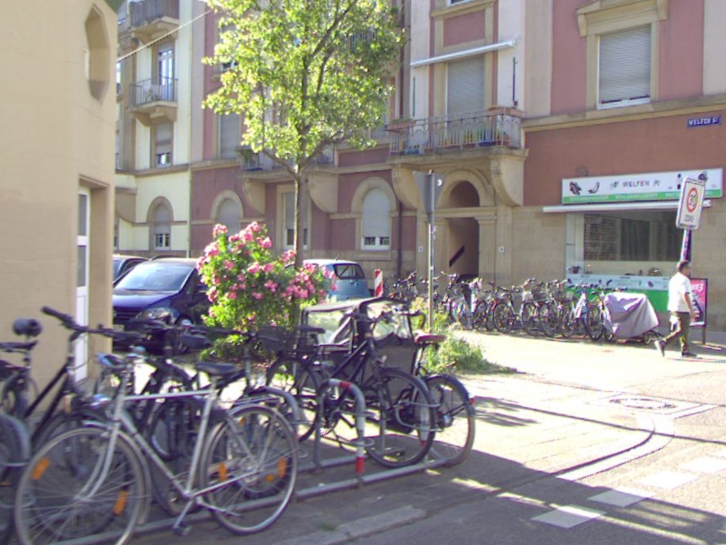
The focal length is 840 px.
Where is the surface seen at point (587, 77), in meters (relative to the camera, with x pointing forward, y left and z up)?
(21.69, -5.50, 4.69)

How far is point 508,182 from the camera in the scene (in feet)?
73.1

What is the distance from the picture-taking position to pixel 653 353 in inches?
589

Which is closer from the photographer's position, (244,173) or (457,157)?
(457,157)

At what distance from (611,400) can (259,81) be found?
5.94 m

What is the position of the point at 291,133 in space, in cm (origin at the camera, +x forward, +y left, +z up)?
(1171, 102, 188)

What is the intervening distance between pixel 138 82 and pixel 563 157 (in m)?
20.5

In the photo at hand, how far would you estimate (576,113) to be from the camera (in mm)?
21739

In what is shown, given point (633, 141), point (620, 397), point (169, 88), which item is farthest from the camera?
point (169, 88)

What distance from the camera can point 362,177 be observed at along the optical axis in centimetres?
2683

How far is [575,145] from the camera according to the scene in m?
21.9

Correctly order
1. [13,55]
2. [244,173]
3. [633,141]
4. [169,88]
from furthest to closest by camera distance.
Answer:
[169,88]
[244,173]
[633,141]
[13,55]

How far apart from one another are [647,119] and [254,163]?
43.0 feet

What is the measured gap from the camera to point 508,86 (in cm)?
2283

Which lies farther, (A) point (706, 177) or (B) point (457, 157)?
(B) point (457, 157)

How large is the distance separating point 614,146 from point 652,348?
7801mm

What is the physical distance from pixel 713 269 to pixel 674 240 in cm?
837

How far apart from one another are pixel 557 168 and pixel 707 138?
12.0 feet

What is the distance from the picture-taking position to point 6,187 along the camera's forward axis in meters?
6.99

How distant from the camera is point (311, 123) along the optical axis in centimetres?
1185

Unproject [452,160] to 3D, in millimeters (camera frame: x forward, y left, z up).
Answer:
(24056, -2463, 3057)

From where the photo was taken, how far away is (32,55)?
7159mm

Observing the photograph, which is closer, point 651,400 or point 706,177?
point 651,400
